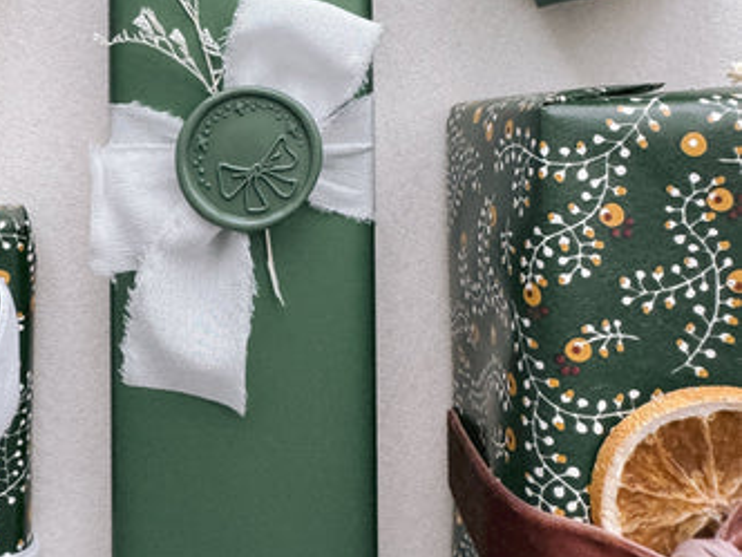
[request] From the image, estimate how long the white ribbon bow at <208, 253> really is. Use cm. Round it. Format: JSON
[reply] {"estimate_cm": 8}
[request] Measure the straight-line distance from the green wax seal at <249, 157> to the white ribbon bow at <208, 253>. Use cm. Round it. Format: JSON
[reply] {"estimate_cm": 2}
[request] The green wax seal at <249, 157> — how wide is it in reality, in cm? Round it. Format: JSON
[reply] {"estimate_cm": 3}
[request] Tell me if the white ribbon bow at <208, 253> would slide into a 11 cm opening without touching the sides. Format: JSON
[reply] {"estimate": true}
